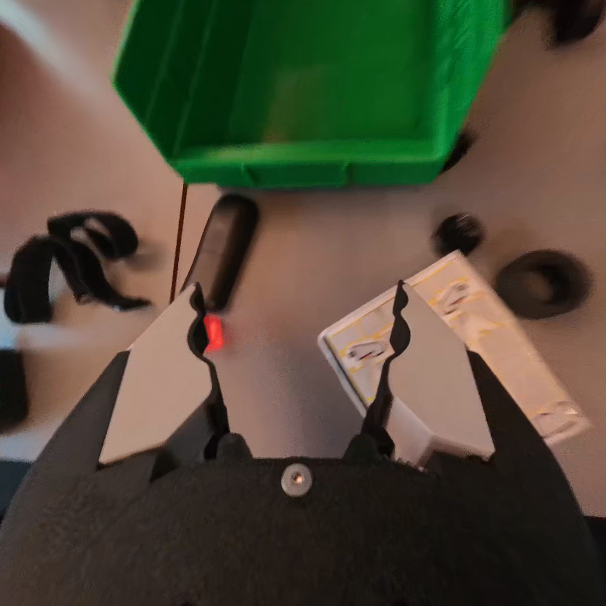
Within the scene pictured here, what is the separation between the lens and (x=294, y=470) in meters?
0.052

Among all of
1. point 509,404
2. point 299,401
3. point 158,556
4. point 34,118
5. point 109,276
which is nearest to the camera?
point 158,556

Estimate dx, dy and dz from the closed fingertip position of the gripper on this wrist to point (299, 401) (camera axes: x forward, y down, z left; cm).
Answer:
(4.1, 9.0, 0.3)

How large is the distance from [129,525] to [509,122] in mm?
319

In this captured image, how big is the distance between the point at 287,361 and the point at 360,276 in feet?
0.298

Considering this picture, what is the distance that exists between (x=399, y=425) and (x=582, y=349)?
7.37 inches

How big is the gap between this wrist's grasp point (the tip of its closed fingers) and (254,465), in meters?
0.112

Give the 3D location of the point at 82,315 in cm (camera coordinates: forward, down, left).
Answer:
(24.7, 1.2, 21.4)

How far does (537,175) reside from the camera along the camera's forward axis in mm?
197

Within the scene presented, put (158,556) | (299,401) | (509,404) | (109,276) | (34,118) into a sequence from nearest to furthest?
(158,556), (509,404), (299,401), (109,276), (34,118)

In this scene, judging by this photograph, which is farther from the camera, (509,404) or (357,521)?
(509,404)

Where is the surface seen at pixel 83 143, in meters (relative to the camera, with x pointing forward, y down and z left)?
(0.297, -0.187, 0.257)

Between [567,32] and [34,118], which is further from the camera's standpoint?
[34,118]

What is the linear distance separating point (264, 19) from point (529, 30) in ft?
0.852

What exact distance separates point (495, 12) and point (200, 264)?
22.4 cm

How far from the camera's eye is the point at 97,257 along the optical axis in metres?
0.242

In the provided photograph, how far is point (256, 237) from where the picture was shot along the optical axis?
232 mm

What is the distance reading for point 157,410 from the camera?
6.6cm

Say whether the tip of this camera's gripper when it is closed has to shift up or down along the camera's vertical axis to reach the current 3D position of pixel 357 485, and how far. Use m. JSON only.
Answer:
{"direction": "down", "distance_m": 0.050}

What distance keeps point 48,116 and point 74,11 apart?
178 millimetres

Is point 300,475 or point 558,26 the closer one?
point 300,475

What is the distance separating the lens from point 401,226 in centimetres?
20.9

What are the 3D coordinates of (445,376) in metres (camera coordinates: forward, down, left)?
(0.076, 0.022, -0.043)

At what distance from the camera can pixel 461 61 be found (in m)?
0.144

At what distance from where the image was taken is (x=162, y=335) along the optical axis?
91 mm

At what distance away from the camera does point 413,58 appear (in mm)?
236

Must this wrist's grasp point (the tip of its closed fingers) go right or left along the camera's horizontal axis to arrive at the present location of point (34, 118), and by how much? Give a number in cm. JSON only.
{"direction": "left", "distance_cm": 34.2}
